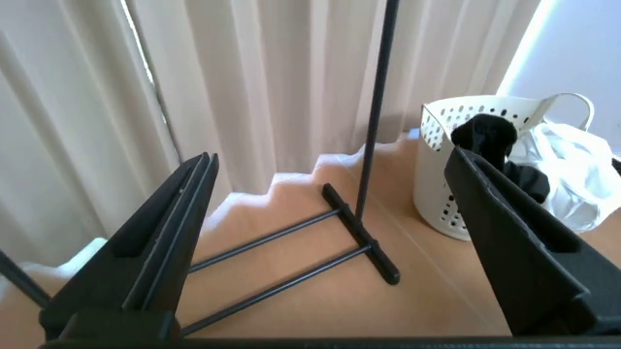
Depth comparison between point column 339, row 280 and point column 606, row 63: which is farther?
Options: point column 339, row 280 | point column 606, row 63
point column 606, row 63
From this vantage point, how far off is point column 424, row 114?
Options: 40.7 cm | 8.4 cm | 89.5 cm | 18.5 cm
89.5 cm
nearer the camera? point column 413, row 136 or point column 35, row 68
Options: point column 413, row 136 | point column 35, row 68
point column 35, row 68
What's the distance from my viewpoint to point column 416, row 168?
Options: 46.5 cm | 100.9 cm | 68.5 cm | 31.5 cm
100.9 cm
